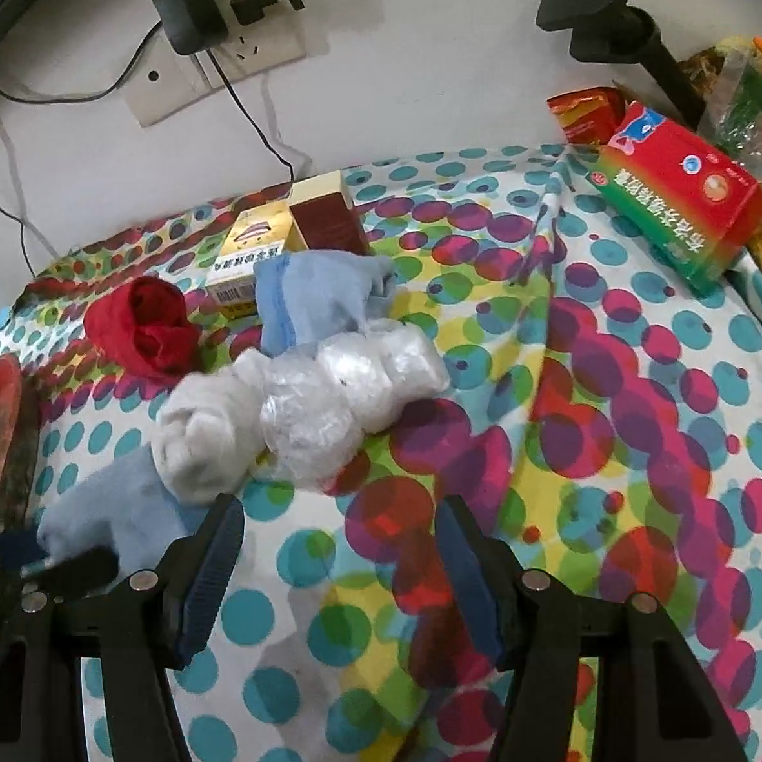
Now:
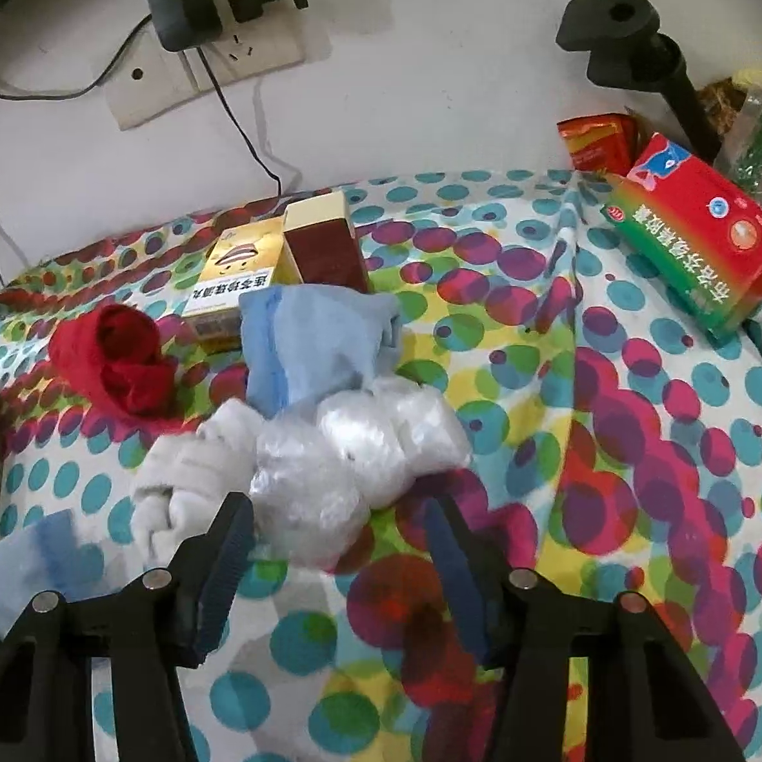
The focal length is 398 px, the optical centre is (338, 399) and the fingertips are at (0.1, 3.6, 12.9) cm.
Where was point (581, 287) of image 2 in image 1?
[564, 245]
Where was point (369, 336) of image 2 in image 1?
[361, 286]
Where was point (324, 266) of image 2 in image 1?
[326, 235]
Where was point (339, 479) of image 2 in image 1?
[334, 401]
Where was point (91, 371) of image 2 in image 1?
[125, 334]
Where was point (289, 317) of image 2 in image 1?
[295, 276]
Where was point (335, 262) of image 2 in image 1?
[336, 231]
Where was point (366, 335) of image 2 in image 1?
[359, 285]
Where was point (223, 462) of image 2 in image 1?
[236, 391]
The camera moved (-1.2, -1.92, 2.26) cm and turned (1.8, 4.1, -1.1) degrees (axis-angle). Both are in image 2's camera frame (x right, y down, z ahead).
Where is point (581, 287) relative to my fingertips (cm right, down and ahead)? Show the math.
Same point in image 1: (564, 245)
Lens distortion: significant, but it mostly cancels in the depth
Without the rotation = (564, 245) rotated by (-1.8, -4.1, 1.1) degrees = (528, 268)
Disparity in x = 528 - 581 = -53 px
Pixels from centre = 528 - 338 = 190 px
Depth = (focal length × move right - pixels from centre × move ahead) / disparity = (398 × (-1.2) - 190 × 2.26) / (-53) = (-477.6 - 429.4) / (-53) = -907 / (-53) = 17.1 cm
Right of the camera ≈ 12.5 cm
Down from the camera ≈ -5.8 cm
From the fingertips = (right, down, depth) - fingertips = (12.5, -5.8, 17.1) - (0.1, 3.6, 12.9) = (12.4, -9.4, 4.2) cm
Between the fingers? no
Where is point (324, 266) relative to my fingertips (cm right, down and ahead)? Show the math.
Same point in image 1: (326, 235)
Lens distortion: small
Without the rotation = (326, 235) rotated by (-1.8, -4.1, 1.1) degrees = (301, 248)
Disparity in x = 301 - 324 = -23 px
Pixels from centre = 301 - 338 = -37 px
Depth = (focal length × move right - pixels from centre × move ahead) / disparity = (398 × (-1.2) - (-37) × 2.26) / (-23) = (-477.6 - (-83.62)) / (-23) = -393.98 / (-23) = 17.1 cm
Right of the camera ≈ -0.6 cm
Down from the camera ≈ -6.0 cm
From the fingertips = (right, down, depth) - fingertips = (-0.6, -6.0, 17.1) - (0.1, 3.6, 12.9) = (-0.7, -9.6, 4.2) cm
Between the fingers? no
